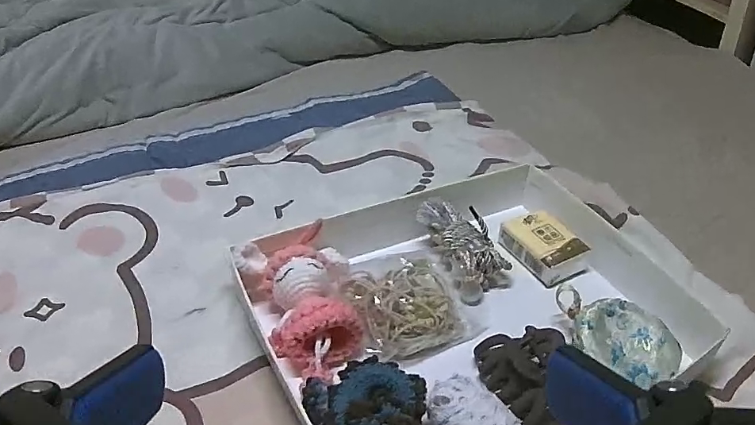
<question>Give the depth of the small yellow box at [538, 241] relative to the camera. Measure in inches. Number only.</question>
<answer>20.1</answer>
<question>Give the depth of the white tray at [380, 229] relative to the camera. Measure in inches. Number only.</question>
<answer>20.8</answer>
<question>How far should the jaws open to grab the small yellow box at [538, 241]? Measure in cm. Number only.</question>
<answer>7.7</answer>
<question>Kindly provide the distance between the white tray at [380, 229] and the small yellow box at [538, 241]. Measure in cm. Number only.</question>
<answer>14.3</answer>
